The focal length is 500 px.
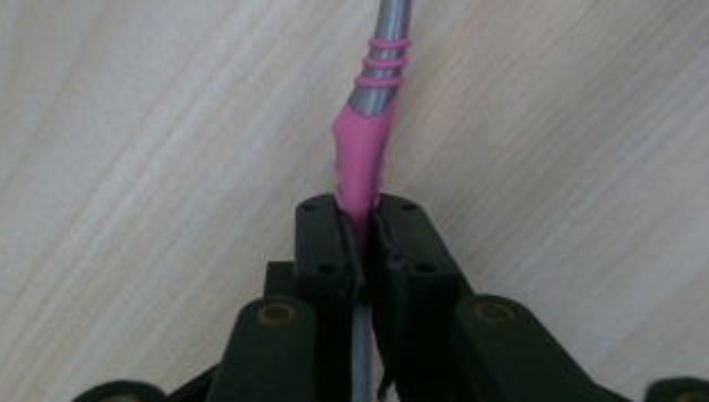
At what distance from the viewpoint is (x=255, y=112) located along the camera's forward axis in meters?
0.113

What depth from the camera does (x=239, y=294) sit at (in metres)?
0.122

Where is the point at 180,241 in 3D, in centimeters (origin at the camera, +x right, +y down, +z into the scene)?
(-4.3, 1.0, 11.9)

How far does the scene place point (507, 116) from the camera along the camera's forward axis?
113 millimetres

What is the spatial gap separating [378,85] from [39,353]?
0.116m

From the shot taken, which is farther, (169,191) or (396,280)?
(169,191)

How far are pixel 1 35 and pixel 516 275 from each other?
13.5 cm

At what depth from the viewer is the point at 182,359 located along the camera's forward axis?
0.414 feet

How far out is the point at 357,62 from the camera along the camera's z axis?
110 millimetres

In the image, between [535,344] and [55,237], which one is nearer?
[535,344]

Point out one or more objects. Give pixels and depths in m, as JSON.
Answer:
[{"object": "toothbrush", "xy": [357, 155], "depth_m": 0.091}]

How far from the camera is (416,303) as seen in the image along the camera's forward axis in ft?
0.242

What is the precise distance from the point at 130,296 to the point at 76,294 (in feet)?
0.049

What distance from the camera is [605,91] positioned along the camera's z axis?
112mm

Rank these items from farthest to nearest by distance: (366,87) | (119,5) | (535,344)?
1. (119,5)
2. (366,87)
3. (535,344)

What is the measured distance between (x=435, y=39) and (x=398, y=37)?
0.029m

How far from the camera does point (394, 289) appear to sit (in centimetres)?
7.6

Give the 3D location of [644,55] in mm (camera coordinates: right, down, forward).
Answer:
(62, -31, 110)
